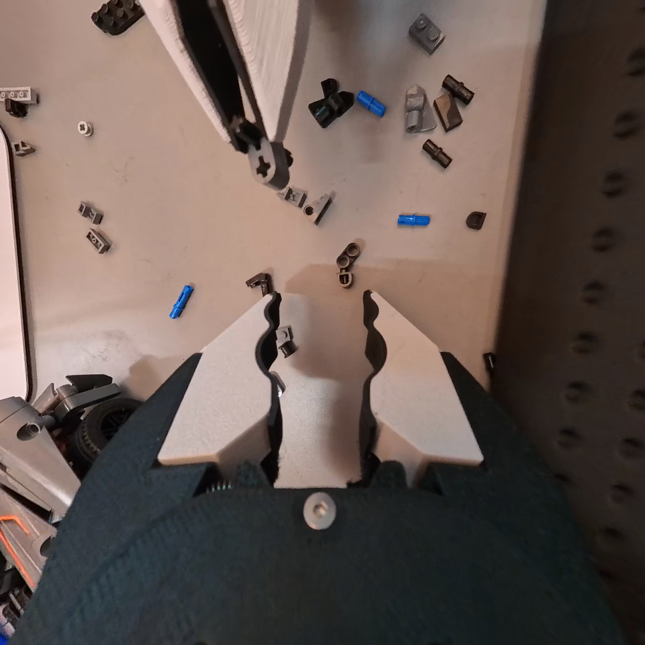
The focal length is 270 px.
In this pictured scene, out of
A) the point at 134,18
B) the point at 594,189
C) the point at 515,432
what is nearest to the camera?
the point at 515,432

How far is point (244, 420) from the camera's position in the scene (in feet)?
0.228

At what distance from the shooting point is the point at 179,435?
66 mm

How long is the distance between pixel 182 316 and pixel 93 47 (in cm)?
17.7

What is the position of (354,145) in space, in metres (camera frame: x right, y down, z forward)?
(0.017, -0.095, 0.146)

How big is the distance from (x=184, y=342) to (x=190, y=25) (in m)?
0.161

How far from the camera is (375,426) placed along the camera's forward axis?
0.227 feet

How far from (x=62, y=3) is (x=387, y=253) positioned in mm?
259

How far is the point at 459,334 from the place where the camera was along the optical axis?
146 millimetres

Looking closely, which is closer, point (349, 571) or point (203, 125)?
point (349, 571)

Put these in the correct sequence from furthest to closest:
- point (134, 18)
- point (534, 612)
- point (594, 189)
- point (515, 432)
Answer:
1. point (134, 18)
2. point (594, 189)
3. point (515, 432)
4. point (534, 612)

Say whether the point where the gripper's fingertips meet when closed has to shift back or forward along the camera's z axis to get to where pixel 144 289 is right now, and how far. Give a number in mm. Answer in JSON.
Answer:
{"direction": "forward", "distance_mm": 32}

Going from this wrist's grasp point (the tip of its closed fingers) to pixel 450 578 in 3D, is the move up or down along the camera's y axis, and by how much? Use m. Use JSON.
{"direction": "down", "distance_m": 0.055}

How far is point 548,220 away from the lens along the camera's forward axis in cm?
11.8

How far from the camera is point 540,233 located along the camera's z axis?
121mm

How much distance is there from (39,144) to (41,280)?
9.3 centimetres

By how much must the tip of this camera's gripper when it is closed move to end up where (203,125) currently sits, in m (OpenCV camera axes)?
(-0.072, -0.102, 0.010)

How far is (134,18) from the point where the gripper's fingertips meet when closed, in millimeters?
200

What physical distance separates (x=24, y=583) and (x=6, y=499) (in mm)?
41

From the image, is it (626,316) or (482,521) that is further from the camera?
(626,316)

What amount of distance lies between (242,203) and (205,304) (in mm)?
67

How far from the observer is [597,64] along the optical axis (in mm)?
106

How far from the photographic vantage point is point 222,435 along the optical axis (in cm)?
6.6

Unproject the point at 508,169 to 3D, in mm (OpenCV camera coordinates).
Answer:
(91, -75, 132)

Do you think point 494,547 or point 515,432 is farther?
point 515,432

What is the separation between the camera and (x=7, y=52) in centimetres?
18.3

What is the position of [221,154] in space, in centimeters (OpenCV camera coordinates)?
(-6.0, -10.1, 16.2)
